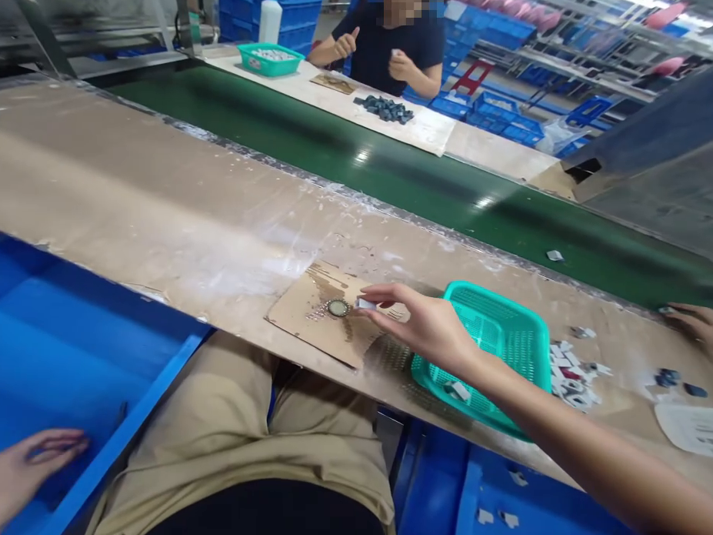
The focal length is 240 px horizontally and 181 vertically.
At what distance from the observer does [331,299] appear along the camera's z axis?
0.35 metres

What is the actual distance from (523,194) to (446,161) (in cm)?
25.0

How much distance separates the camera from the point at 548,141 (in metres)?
3.19

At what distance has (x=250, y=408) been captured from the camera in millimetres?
332

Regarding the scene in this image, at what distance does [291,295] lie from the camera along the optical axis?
0.33 meters

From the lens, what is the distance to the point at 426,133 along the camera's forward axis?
0.83 metres

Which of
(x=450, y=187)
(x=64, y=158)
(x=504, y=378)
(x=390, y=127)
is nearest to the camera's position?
(x=504, y=378)

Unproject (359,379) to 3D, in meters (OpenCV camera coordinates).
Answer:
(0.000, 0.183, 0.317)

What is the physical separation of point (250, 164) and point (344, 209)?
8.84 inches

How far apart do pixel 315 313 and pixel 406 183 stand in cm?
48.2

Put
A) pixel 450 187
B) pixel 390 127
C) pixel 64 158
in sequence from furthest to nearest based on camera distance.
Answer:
1. pixel 390 127
2. pixel 450 187
3. pixel 64 158

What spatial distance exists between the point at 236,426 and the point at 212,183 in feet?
1.65

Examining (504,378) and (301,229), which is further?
(301,229)

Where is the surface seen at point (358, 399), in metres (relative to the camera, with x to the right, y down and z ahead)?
(-0.001, 0.298, 0.437)

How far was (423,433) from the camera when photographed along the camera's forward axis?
50.9 centimetres

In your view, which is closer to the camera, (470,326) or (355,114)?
(470,326)

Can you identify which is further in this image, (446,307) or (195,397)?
(195,397)

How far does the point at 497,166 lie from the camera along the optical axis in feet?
2.94

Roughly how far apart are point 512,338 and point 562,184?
826mm

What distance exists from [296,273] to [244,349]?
181 millimetres

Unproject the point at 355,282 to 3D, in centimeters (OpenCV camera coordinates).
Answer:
(-0.5, 3.1, 39.1)

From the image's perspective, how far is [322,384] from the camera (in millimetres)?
435

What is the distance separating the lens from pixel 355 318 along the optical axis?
349 mm
